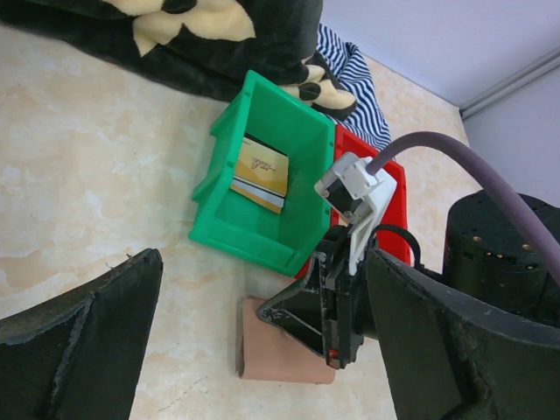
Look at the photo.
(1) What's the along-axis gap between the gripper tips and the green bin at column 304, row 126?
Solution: 27.5 cm in the pointing direction.
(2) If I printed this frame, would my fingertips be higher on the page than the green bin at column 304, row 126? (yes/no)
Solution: No.
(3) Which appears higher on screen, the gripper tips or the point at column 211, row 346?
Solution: The gripper tips are higher in the frame.
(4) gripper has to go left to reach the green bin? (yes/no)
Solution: no
